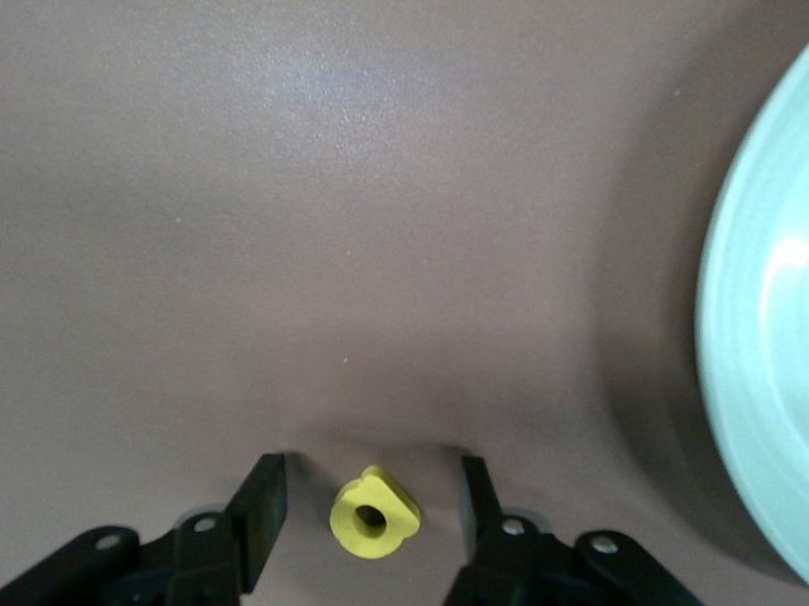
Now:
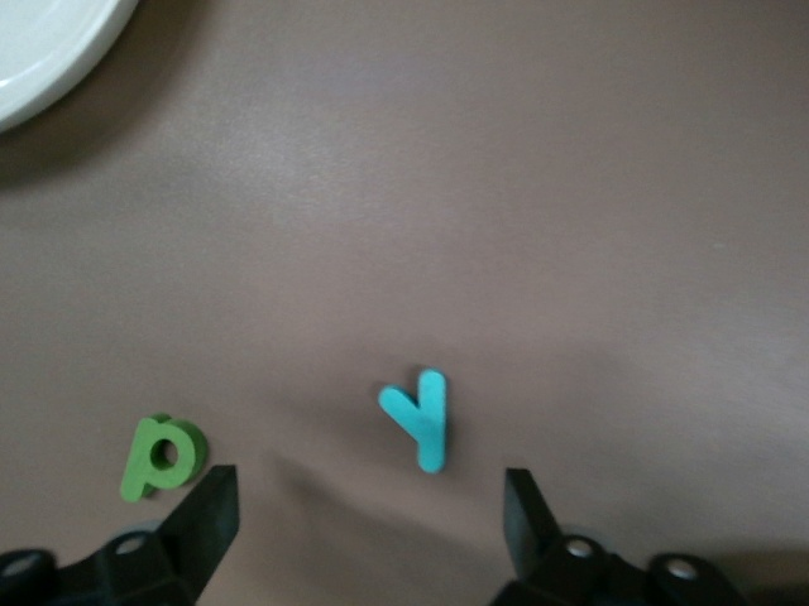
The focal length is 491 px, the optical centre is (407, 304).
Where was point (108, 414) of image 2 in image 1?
out of view
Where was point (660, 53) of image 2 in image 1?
out of view
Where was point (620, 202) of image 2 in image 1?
out of view
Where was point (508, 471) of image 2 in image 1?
on the gripper
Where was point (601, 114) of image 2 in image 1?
out of view
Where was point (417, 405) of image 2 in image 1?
out of view
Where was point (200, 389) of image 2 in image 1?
out of view
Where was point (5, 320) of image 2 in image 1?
out of view
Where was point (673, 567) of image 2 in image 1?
on the gripper
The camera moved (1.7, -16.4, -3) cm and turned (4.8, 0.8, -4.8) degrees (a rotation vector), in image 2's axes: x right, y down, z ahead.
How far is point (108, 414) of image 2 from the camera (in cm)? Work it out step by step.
Same point in image 1: out of view, so can't triangulate
Depth ≈ 18.2 cm
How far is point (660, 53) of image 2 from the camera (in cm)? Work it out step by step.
Same point in image 1: out of view, so can't triangulate
Depth ≈ 16.7 cm
